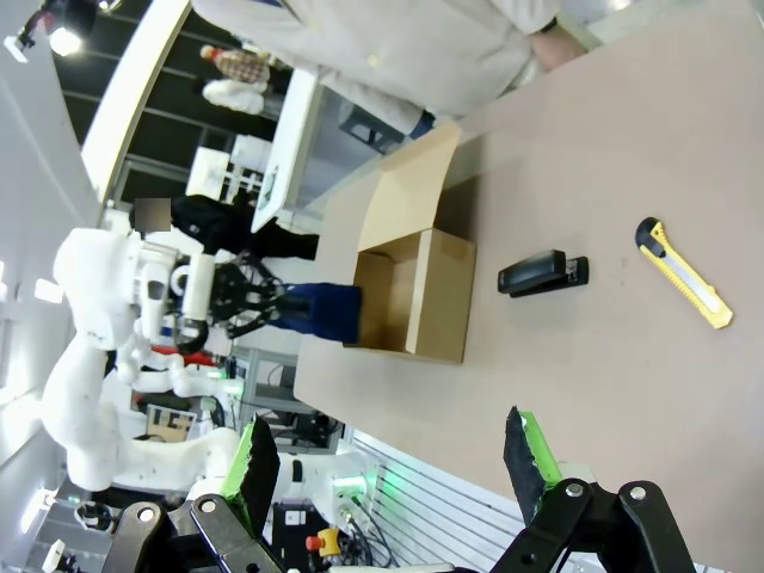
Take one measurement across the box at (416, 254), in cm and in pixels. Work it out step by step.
Actual size: about 39.2 cm
Edge pixels: (404, 355), (432, 132)
Apparent size = sqrt((432 - 404)^2 + (355 - 132)^2) = 225 px
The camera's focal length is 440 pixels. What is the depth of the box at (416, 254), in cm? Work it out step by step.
Distance from the camera = focal length * actual size / apparent size = 440 * 39.2 / 225 = 76.7 cm
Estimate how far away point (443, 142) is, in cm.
67.1
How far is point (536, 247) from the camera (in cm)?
54.0
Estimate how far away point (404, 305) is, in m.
0.795
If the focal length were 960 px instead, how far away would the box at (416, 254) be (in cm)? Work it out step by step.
Distance from the camera = focal length * actual size / apparent size = 960 * 39.2 / 225 = 167.3 cm
